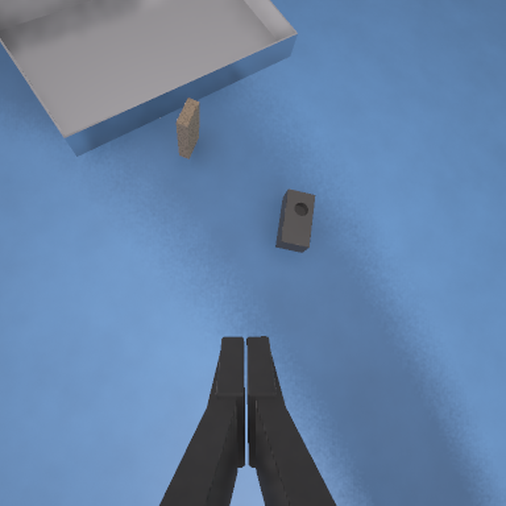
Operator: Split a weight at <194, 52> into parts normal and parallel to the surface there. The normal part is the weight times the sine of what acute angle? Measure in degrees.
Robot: 90°
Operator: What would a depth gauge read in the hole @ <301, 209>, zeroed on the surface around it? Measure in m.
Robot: 0.008 metres
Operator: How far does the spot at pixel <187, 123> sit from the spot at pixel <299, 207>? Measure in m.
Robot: 0.142 metres
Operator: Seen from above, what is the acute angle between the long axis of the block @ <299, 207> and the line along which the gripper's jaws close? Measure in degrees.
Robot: 79°
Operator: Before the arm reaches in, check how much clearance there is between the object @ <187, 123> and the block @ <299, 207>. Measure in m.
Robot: 0.114 metres
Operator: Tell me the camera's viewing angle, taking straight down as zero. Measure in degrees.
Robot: 18°
